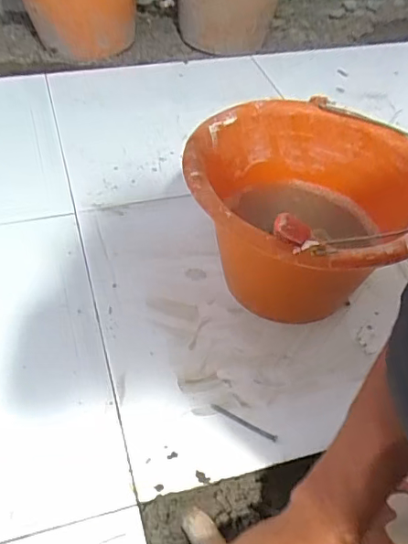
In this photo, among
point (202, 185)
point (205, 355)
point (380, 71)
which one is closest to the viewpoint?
point (202, 185)

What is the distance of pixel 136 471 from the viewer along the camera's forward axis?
46.4cm

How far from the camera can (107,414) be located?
50.1cm

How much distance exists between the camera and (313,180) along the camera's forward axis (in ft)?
2.112

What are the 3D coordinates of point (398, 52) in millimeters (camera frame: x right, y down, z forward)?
(421, -474, 1139)

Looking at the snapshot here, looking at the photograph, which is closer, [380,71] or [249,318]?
[249,318]

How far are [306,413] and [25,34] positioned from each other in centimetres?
110.5

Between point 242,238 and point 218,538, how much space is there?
25.5 centimetres

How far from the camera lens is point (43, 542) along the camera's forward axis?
1.374 feet

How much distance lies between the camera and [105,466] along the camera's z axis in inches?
18.24

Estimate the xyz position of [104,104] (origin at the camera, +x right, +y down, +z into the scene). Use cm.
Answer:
(-18.0, -30.2, 94.4)

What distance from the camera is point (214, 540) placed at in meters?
0.418

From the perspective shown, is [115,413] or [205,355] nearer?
[115,413]

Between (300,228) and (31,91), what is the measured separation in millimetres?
722

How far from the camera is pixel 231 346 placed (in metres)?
0.564

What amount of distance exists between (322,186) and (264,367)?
0.239m

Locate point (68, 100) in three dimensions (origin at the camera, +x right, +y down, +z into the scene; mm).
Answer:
(-244, -307, 935)

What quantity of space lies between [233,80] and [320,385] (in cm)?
75.1

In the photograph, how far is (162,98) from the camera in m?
0.993

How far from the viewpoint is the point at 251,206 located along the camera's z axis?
62.4cm

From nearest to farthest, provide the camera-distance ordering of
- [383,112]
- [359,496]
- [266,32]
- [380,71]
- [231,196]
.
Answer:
[359,496]
[231,196]
[383,112]
[380,71]
[266,32]

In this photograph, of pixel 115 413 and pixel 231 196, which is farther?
pixel 231 196

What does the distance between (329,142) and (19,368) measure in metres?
0.431
